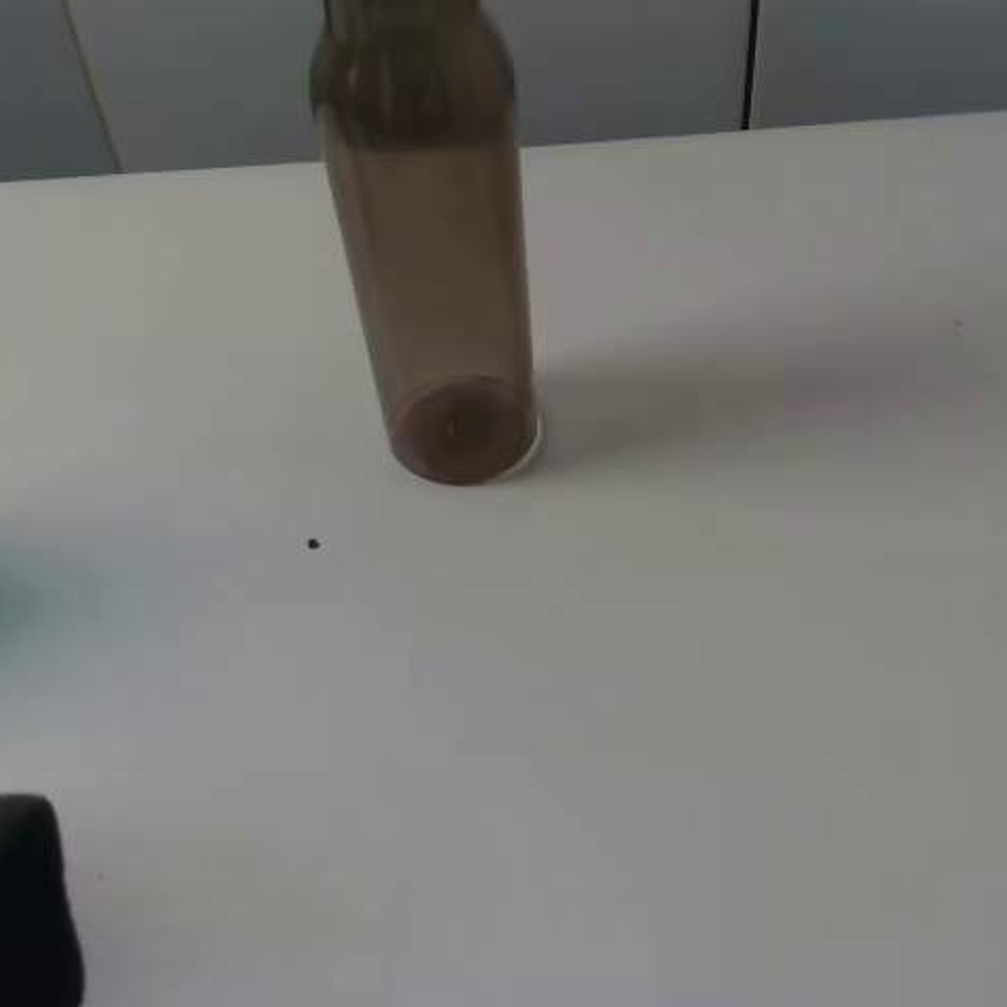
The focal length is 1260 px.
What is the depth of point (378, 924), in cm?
37.9
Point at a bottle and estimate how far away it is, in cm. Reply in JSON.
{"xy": [424, 242], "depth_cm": 40.1}
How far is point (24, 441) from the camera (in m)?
0.53
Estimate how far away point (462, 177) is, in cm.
38.8
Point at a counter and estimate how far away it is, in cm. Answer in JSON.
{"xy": [787, 630], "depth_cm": 43.5}
